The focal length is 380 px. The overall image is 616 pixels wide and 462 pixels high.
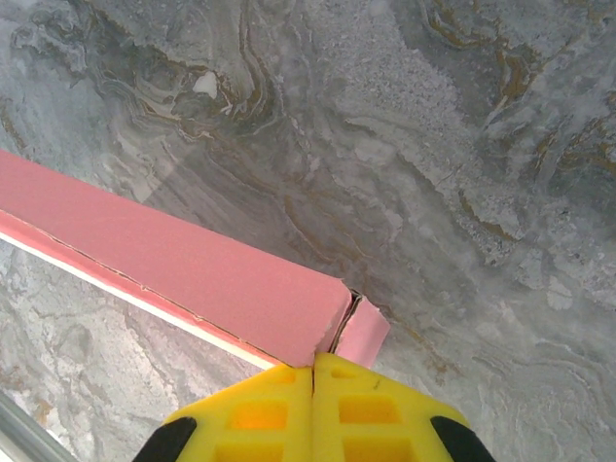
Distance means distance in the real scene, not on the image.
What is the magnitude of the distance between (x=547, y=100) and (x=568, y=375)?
0.142 m

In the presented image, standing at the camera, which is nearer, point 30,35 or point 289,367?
point 289,367

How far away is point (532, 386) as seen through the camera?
191 millimetres

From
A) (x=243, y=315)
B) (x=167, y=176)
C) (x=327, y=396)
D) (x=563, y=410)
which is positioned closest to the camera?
(x=327, y=396)

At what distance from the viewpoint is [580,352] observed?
0.609ft

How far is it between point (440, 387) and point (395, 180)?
0.118 meters

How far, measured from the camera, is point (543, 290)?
0.193m

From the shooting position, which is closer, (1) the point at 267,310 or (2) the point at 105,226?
(1) the point at 267,310

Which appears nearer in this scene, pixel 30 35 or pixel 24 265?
pixel 24 265

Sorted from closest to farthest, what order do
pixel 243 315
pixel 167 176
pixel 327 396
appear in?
pixel 327 396 → pixel 243 315 → pixel 167 176

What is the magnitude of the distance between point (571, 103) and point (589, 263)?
84 mm

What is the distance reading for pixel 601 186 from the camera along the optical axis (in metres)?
0.189

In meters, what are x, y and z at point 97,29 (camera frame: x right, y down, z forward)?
(-0.175, -0.168, 0.314)

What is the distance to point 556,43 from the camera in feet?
0.663

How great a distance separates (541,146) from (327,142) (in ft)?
0.390

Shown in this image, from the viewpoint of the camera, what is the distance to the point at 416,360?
21.0 centimetres

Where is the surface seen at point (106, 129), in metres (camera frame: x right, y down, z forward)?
(-0.160, -0.080, 0.300)

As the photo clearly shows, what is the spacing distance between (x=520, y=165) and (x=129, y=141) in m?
0.268

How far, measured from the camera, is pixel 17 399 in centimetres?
30.5

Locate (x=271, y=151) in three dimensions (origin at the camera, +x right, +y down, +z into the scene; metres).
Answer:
(-0.024, -0.053, 0.251)

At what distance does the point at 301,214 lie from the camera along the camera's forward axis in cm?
24.0

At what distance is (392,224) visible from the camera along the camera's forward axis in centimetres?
22.1

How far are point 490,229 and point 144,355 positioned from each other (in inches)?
9.52
